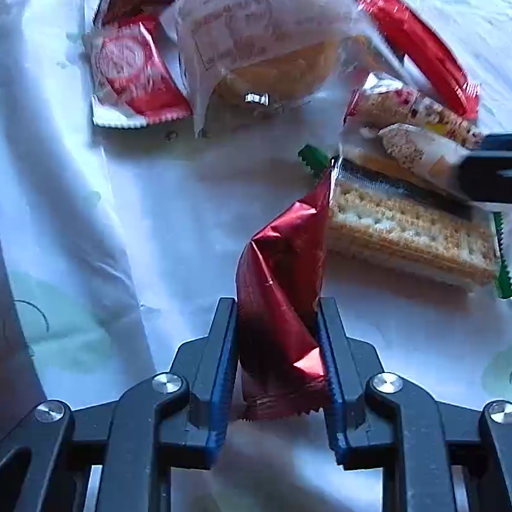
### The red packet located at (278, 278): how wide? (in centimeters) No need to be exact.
Roughly 2 cm

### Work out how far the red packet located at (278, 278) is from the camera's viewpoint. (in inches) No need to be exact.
Roughly 4 in

